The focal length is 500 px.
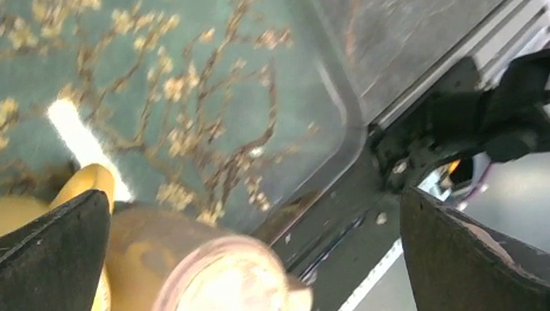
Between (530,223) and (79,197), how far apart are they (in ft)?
2.20

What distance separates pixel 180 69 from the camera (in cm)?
36.1

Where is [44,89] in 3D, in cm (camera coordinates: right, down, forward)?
(-14.3, -4.1, 30.5)

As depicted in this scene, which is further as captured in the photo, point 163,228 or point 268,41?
point 268,41

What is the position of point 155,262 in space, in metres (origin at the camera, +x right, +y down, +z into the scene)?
(-0.061, 0.054, 0.254)

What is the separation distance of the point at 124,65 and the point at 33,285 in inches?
10.18

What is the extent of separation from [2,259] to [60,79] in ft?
0.80

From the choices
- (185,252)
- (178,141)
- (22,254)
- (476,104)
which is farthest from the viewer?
(476,104)

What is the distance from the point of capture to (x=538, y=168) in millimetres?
687

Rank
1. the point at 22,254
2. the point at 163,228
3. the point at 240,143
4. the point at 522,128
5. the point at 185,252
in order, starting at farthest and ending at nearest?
1. the point at 522,128
2. the point at 240,143
3. the point at 163,228
4. the point at 185,252
5. the point at 22,254

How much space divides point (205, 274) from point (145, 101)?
0.15m

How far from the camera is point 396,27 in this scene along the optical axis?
515 mm

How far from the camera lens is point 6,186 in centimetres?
29.3

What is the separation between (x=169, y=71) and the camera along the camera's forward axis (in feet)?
1.17

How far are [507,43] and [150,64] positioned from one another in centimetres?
49.2

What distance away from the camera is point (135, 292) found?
0.25 meters

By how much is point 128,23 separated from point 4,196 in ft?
0.45

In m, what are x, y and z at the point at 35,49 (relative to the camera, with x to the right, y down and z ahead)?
(-0.148, -0.065, 0.302)

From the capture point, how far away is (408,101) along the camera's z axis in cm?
52.7

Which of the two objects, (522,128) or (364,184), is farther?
(364,184)

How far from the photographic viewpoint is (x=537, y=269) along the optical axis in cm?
8.8

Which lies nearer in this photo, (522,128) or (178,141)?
(178,141)

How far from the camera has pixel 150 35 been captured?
0.35m
